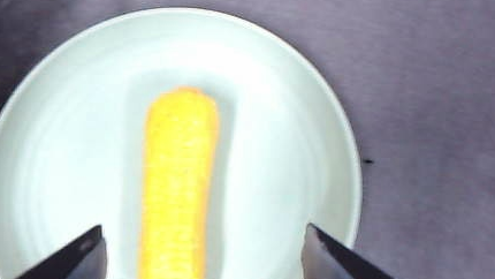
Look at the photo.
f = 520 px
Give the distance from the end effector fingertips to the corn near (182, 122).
137 mm.

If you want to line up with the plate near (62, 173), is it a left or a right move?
Left.

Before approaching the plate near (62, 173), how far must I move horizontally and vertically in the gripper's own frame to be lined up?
82 mm to the left, then 55 mm down.

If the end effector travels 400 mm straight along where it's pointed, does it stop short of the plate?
No.

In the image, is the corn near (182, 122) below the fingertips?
No.

